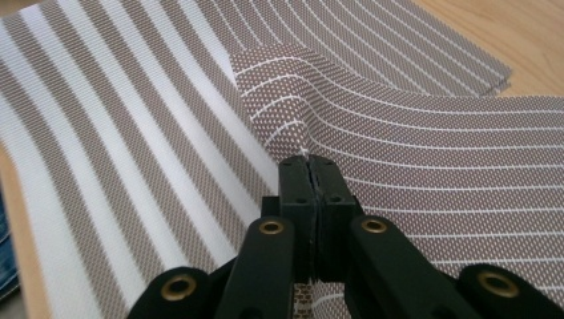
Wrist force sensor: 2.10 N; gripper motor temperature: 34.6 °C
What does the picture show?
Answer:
A black gripper is over striped brown and white woven mats on a light wooden surface, with one mat's edge raised at the gripper's tips.
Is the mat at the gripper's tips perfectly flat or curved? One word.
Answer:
Curved
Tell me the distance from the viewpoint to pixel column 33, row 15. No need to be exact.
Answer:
185 millimetres.
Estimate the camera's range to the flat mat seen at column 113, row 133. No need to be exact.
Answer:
183 millimetres.
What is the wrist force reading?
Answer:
2.10 N
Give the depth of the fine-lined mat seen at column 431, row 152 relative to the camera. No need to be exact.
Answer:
175 millimetres.
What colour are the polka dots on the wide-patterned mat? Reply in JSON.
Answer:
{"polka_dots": false, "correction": "The mat has wide stripes, not polka dots."}
